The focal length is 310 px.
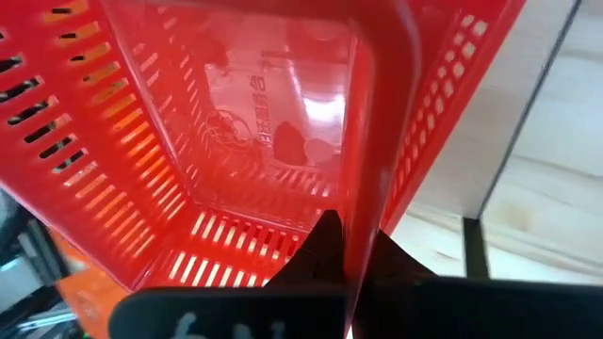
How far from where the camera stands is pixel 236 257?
0.566ft

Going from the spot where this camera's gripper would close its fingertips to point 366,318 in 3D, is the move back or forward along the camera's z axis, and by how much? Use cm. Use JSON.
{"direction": "back", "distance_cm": 3.9}

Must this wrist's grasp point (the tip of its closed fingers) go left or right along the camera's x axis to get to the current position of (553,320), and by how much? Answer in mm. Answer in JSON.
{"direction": "right", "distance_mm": 18}

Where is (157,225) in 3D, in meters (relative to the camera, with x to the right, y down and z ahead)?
(-0.082, 0.030, 0.167)

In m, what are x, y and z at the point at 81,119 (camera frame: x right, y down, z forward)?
(-0.097, -0.022, 0.130)

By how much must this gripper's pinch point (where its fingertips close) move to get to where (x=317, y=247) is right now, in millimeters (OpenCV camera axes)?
(-8, 0, -35)

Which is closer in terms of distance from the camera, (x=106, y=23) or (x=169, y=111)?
(x=106, y=23)

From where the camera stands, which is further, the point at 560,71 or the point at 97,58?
the point at 560,71

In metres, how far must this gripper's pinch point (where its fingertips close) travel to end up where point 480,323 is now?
0.074

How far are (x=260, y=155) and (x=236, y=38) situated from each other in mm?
65

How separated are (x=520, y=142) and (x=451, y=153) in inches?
1.55

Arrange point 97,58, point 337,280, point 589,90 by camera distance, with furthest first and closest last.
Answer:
point 589,90, point 97,58, point 337,280

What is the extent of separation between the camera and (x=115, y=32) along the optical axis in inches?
5.50

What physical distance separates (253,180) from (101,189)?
0.078 meters

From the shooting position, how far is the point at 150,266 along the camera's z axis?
161mm

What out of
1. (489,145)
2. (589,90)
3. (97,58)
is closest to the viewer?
(97,58)

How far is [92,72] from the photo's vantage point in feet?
0.439

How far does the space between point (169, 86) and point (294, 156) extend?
0.251ft

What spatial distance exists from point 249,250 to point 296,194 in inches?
1.66

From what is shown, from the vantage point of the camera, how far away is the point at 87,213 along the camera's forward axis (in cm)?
13.2

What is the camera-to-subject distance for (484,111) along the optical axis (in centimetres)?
18.7

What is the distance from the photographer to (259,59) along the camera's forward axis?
14.6 cm

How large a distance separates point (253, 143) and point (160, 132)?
0.170 feet

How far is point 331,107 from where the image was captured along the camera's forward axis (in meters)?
0.153

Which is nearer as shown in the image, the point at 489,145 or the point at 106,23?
the point at 106,23

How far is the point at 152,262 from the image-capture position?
163mm

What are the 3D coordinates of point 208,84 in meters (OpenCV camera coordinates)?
(-0.051, -0.045, 0.160)
